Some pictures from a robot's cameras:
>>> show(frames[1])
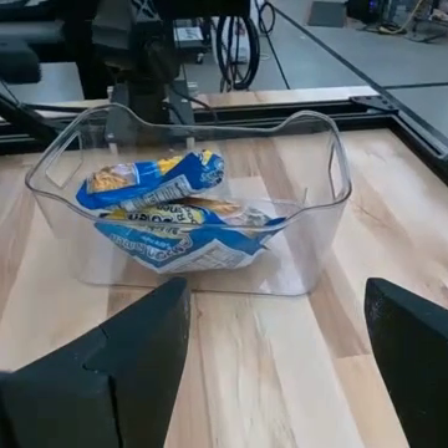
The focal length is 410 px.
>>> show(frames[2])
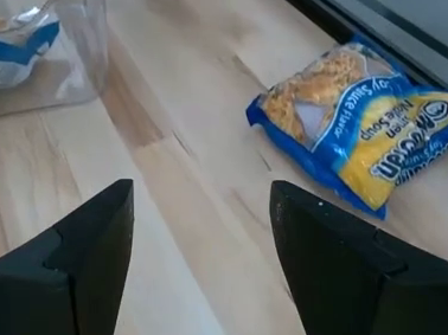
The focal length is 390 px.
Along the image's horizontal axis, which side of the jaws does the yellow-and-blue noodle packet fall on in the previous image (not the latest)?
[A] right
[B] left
B
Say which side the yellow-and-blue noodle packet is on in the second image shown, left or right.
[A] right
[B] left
A
